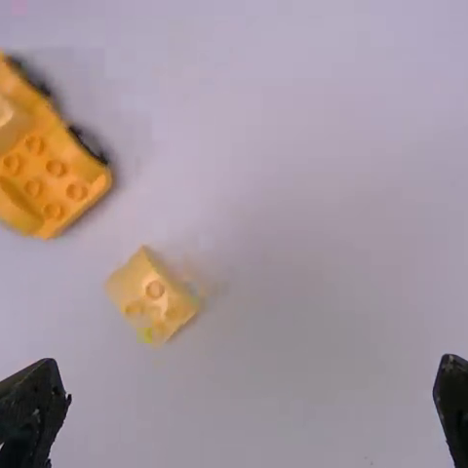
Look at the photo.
Question: Across and up/down, how far is the bare studs @ column 34, row 186 from where the TCP is pointing?
Answer: 110 millimeters left / 12 millimeters up.

Question: How far off are the gripper fingertips from the loose yellow block @ column 155, row 298?
Answer: Approximately 114 millimeters.

Question: Along the approach vector, what's the offset from the TCP to the bare studs @ column 34, row 186?
Answer: Approximately 116 millimeters.

